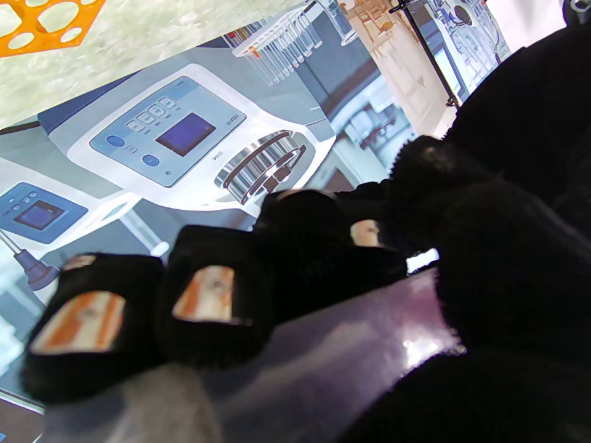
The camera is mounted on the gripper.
farthest of the point at (x=146, y=225) and the point at (x=316, y=130)	the point at (x=316, y=130)
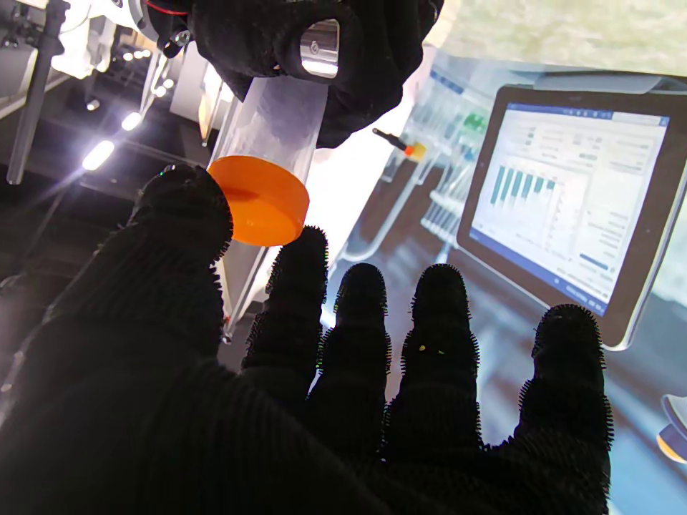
farthest of the point at (x=3, y=141) and the point at (x=9, y=285)	the point at (x=3, y=141)
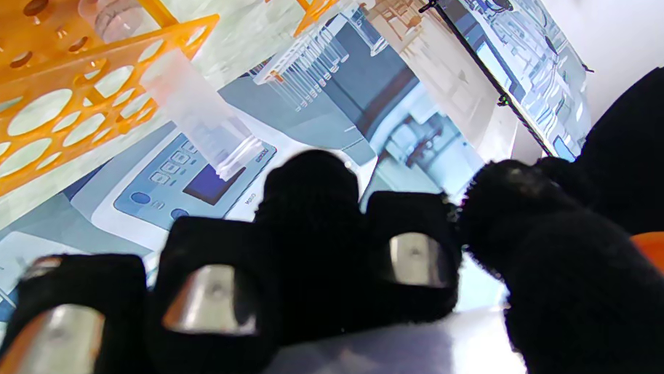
farthest of the point at (x=577, y=110) and the point at (x=662, y=14)	the point at (x=662, y=14)
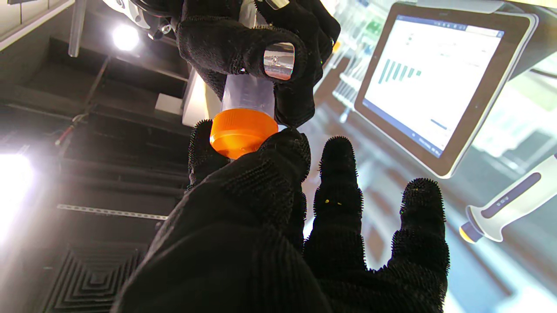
farthest of the point at (x=59, y=114) and the point at (x=498, y=102)	the point at (x=59, y=114)
